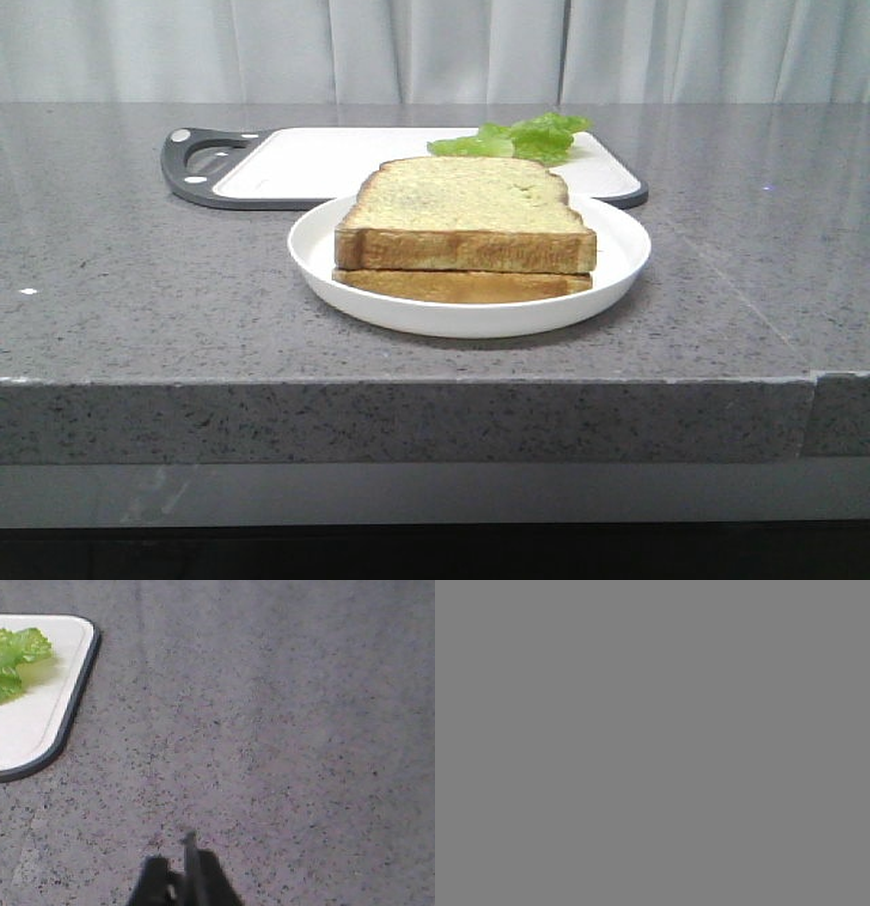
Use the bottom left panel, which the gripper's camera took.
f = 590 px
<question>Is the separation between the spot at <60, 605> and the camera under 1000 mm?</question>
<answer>yes</answer>
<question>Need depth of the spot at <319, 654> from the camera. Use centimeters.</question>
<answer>approx. 55.5 cm</answer>
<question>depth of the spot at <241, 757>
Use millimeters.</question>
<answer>approx. 443 mm</answer>
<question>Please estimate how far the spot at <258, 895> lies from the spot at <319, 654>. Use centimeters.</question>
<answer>approx. 27.6 cm</answer>
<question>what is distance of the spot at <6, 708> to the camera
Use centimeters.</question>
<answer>approx. 47.4 cm</answer>
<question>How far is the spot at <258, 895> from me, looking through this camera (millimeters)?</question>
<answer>approx. 350 mm</answer>
